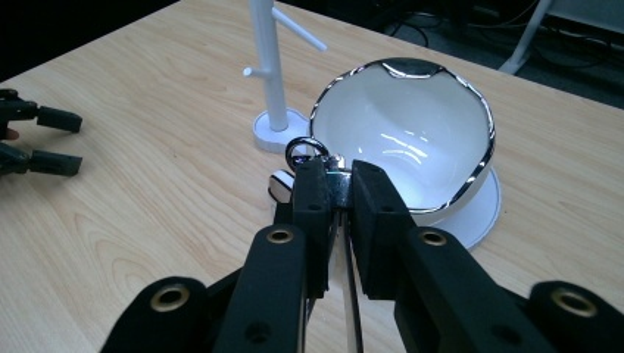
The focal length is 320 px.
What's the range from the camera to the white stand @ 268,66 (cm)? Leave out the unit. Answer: 28.8
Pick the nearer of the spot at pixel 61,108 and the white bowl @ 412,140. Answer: white bowl @ 412,140
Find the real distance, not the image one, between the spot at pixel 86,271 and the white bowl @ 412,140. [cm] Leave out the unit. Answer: 30.6
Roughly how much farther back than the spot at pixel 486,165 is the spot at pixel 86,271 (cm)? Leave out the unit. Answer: 6.5
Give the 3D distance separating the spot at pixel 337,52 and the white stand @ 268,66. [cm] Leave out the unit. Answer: 21.3
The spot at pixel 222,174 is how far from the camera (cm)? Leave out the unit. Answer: 33.1
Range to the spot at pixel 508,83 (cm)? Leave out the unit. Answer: 40.1
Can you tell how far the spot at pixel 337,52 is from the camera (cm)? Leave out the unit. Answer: 46.7
